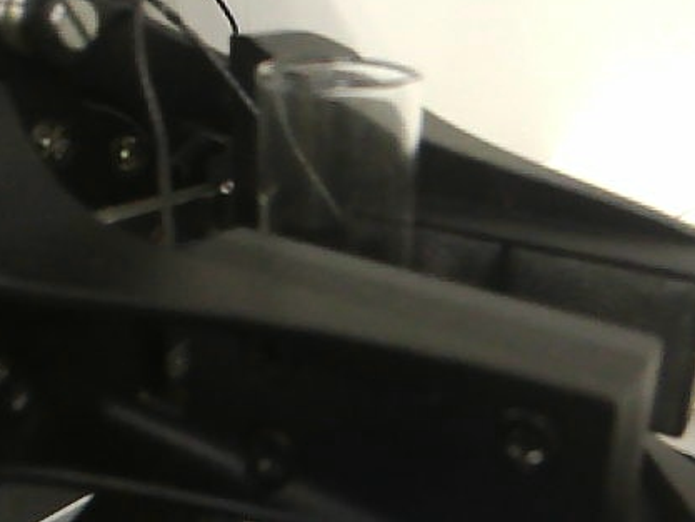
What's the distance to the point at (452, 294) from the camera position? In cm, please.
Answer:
7.4 cm
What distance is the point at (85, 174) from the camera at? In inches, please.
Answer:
4.3 in
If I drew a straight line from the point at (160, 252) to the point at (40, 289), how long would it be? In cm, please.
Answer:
1.1 cm
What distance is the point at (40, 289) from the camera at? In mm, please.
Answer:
71 mm
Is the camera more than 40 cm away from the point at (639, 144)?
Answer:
yes
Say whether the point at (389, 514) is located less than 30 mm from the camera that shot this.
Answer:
no
